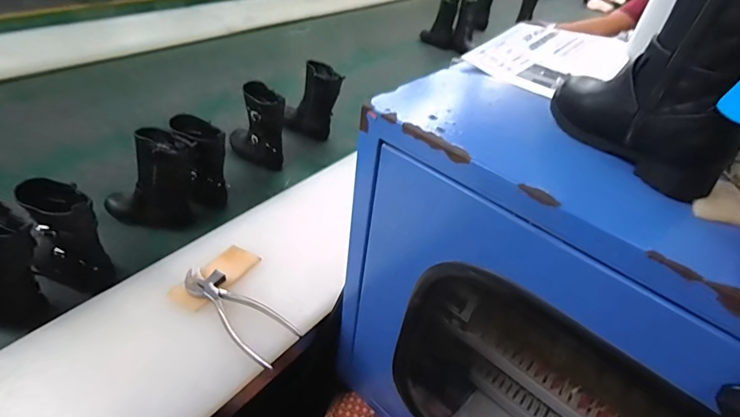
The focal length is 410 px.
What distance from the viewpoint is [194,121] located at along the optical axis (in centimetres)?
71.6

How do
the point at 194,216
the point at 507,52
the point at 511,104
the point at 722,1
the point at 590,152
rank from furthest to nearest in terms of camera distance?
the point at 194,216
the point at 507,52
the point at 511,104
the point at 590,152
the point at 722,1

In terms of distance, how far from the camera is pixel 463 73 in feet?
1.48

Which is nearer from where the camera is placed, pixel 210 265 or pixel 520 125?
pixel 520 125

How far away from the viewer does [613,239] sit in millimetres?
275

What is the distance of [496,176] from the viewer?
31.5 centimetres

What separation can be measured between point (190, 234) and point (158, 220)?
2.36 inches

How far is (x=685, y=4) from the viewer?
27.6cm

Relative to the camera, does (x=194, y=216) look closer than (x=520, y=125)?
No

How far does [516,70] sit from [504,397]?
48.6cm

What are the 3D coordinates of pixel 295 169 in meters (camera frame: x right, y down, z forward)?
(-0.176, -0.092, 0.956)

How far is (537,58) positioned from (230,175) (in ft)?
2.21

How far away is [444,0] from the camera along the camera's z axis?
61.54 inches

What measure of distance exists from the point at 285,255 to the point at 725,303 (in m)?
0.56

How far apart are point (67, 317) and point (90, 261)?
8.0 centimetres

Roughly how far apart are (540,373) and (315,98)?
71.5 cm

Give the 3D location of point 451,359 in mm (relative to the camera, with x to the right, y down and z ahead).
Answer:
(160, 297, 797)

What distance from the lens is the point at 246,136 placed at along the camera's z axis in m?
0.93

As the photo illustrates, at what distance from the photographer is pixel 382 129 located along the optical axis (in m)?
0.38

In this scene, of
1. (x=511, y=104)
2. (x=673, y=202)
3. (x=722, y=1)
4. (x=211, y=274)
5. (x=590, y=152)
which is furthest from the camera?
(x=211, y=274)

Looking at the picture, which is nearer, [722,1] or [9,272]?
[722,1]

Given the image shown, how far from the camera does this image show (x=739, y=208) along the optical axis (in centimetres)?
29.2

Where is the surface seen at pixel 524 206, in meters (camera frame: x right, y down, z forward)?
(0.117, -0.002, 0.308)
